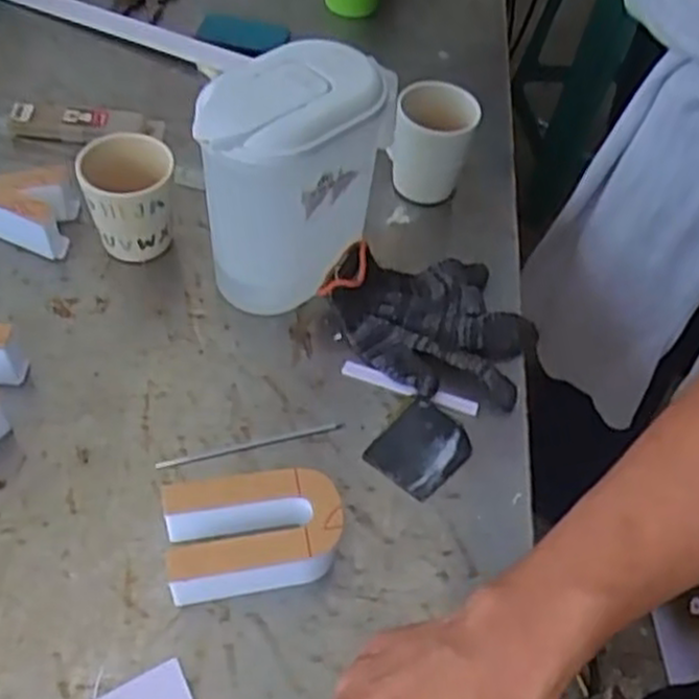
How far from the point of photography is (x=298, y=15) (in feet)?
3.41

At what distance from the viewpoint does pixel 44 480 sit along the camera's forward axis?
57.8 cm

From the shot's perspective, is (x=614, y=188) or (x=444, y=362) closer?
(x=444, y=362)

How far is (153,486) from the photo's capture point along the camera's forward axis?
575 mm

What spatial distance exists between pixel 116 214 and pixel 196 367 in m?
0.14

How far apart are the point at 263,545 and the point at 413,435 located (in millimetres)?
153

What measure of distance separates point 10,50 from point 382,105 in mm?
534

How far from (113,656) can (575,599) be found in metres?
0.30

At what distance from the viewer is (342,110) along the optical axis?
54.4 centimetres

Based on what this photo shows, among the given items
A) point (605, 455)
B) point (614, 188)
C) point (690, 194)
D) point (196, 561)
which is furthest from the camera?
point (605, 455)

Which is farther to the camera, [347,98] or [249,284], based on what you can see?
[249,284]

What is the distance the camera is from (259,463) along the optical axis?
59.6 centimetres

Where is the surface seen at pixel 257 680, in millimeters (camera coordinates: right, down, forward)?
(-56, 201, 506)

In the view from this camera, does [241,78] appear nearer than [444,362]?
Yes

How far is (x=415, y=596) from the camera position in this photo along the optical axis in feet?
1.78

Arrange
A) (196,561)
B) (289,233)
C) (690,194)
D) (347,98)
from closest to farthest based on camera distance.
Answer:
1. (196,561)
2. (347,98)
3. (289,233)
4. (690,194)

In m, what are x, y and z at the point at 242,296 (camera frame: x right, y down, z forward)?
(-0.086, -0.043, 0.660)

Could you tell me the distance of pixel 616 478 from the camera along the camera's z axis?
384 mm

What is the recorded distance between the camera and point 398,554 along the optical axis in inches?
22.05

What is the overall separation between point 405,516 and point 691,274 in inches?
14.94

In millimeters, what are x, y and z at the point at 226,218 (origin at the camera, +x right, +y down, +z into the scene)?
(-89, -94, 588)

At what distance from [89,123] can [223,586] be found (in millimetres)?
488

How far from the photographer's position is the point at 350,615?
53.2 cm
